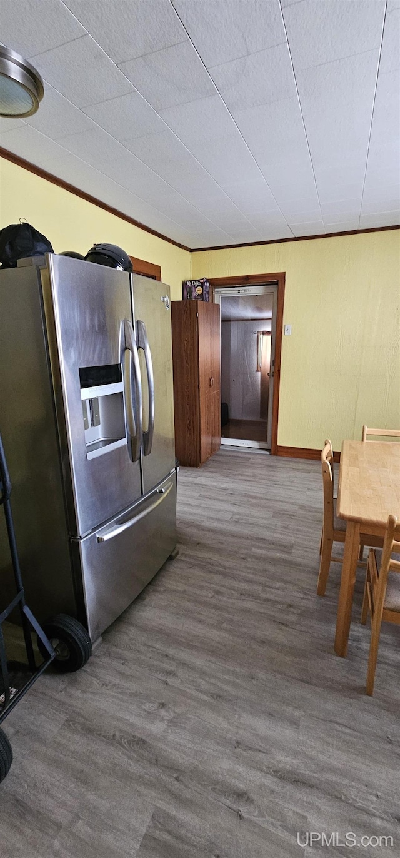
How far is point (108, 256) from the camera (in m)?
1.79
